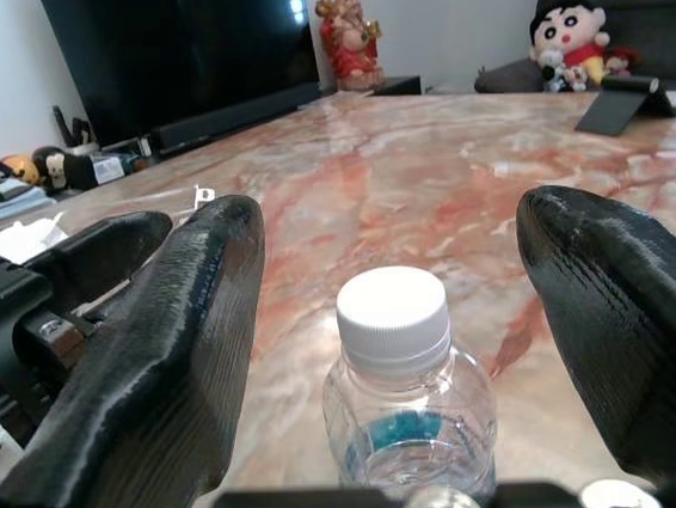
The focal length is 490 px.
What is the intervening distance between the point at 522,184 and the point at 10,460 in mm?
500

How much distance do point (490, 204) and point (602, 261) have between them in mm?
443

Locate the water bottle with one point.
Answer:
[407,396]

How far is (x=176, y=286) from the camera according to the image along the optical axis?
64 mm

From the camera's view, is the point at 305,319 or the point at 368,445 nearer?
the point at 368,445

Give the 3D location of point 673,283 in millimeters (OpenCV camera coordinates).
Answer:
(42, 4, 60)

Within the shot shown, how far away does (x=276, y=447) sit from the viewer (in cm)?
26.9

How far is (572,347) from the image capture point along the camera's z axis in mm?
81

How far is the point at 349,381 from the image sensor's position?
0.474 ft

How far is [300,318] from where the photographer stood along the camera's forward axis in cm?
37.4

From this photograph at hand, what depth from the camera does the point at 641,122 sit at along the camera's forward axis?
0.646m

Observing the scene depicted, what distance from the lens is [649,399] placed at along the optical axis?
2.48 inches

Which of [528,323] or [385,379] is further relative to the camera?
[528,323]

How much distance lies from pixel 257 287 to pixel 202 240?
0.028m

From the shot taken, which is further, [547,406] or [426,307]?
[547,406]

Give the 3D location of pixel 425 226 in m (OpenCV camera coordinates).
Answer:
(0.086, -0.027, 0.476)

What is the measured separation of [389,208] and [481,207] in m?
0.098

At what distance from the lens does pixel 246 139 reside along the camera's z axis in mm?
966
